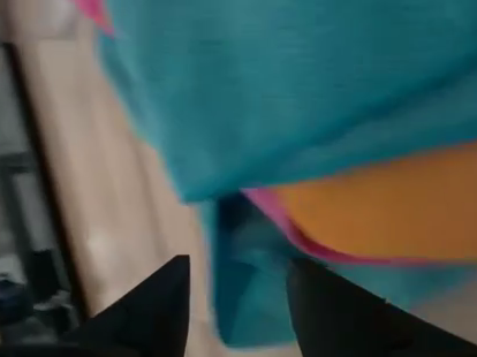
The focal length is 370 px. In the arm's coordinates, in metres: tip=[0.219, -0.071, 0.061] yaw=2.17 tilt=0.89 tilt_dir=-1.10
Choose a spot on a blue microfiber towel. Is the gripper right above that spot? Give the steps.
Blue microfiber towel: pixel (254, 251)
Where the gripper would land: (316, 249)
Error right in the picture ≈ -0.036 m
Error up in the picture ≈ -0.013 m
Picture right, in the arm's axes = (cos(yaw), sin(yaw)) = (cos(2.17), sin(2.17)) = (-0.564, 0.826)
Picture up, in the arm's axes = (-sin(yaw), cos(yaw)) = (-0.826, -0.564)
Move = error right × picture right + error up × picture up = -0.036 × (-0.564, 0.826) + (-0.013) × (-0.826, -0.564) = (0.031, -0.022) m
Goal = tip + move = (0.219, -0.071) + (0.031, -0.022) = (0.250, -0.093) m
Length of the move = √(0.031² + (-0.022)²) = 0.038 m
Lined up (within 0.02 m)? 0.038 ≥ 0.02, so no
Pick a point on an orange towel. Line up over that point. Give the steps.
Orange towel: pixel (468, 202)
Where the gripper would land: (316, 249)
Error right in the picture ≈ 0.040 m
Error up in the picture ≈ 0.023 m
Picture right, in the arm's axes = (cos(yaw), sin(yaw)) = (cos(2.17), sin(2.17)) = (-0.564, 0.826)
Picture up, in the arm's axes = (-sin(yaw), cos(yaw)) = (-0.826, -0.564)
Move = error right × picture right + error up × picture up = 0.040 × (-0.564, 0.826) + 0.023 × (-0.826, -0.564) = (-0.042, 0.020) m
Goal = tip + move = (0.219, -0.071) + (-0.042, 0.020) = (0.177, -0.051) m
Length of the move = √((-0.042)² + 0.020²) = 0.047 m
Lined up before the move (within 0.02 m)? 0.047 ≥ 0.02, so no
